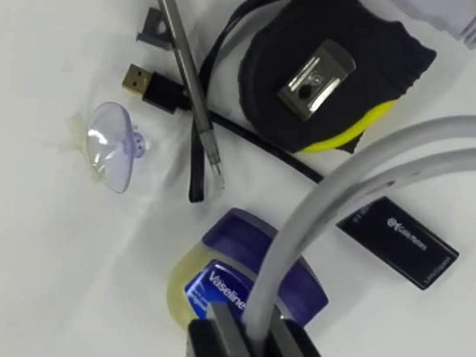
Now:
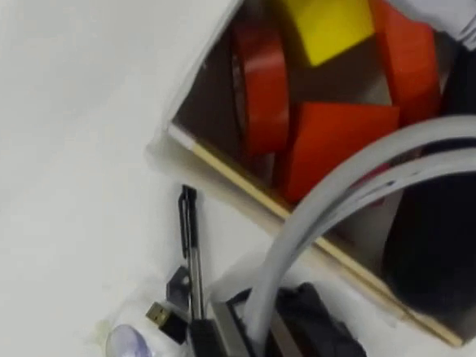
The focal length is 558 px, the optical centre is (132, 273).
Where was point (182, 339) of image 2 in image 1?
[174, 104]
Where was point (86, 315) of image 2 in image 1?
[53, 113]
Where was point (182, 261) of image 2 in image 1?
[150, 1]
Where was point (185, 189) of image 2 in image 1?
out of view
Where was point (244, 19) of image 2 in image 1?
out of view
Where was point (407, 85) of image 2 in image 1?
out of view
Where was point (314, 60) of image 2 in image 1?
out of view
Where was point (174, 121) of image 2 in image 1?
out of view
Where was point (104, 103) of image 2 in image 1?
out of view
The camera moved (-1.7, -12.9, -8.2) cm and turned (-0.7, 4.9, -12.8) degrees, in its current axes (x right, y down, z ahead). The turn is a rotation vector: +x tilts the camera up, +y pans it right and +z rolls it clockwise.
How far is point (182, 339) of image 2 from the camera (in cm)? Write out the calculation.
In image 1: (174, 104)
Lens distortion: small
Without the rotation = (174, 104) rotated by (0.7, -4.9, 12.8) degrees = (164, 106)
Parallax in y = 106 - 339 = -233 px
Pixels from centre = 106 - 273 = -167 px
Depth = (focal length * move down - pixels from centre * move ahead) / parallax = (558 * (-12.9) - (-167) * (-8.2)) / (-233) = (-7198.2 - 1369.4) / (-233) = -8567.6 / (-233) = 36.8 cm
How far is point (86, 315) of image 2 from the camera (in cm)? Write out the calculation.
In image 1: (53, 113)
Lens distortion: small
Without the rotation = (53, 113) rotated by (0.7, -4.9, 12.8) degrees = (43, 84)
Parallax in y = 84 - 315 = -231 px
Pixels from centre = 84 - 273 = -189 px
Depth = (focal length * move down - pixels from centre * move ahead) / parallax = (558 * (-12.9) - (-189) * (-8.2)) / (-231) = (-7198.2 - 1549.8) / (-231) = -8748 / (-231) = 37.9 cm
